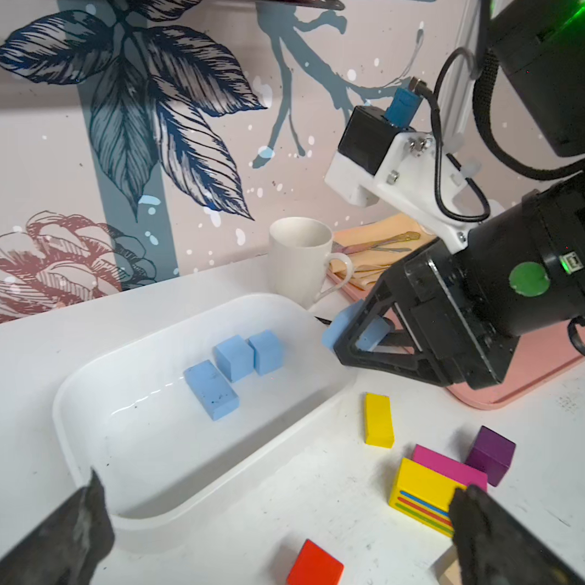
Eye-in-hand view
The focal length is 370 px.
If a grasp were aimed at the exact centre of this view, on which side of the white tray located at (177, 465) would the gripper close, right or left? right
On a centred gripper, which side is a bumper pad against the white tray located at (177, 465) least needed, left or right? right
Is it wrong to say that the blue block located at (207, 382) sits right of the red block located at (316, 572) from the camera's point of view? yes
Pushing the red block located at (316, 572) away from the blue block located at (207, 382): right or left, camera view? right
If you crop this photo a little at a time from the bottom edge, which of the red block located at (316, 572) or the blue block located at (207, 382) gets cut off first? the red block
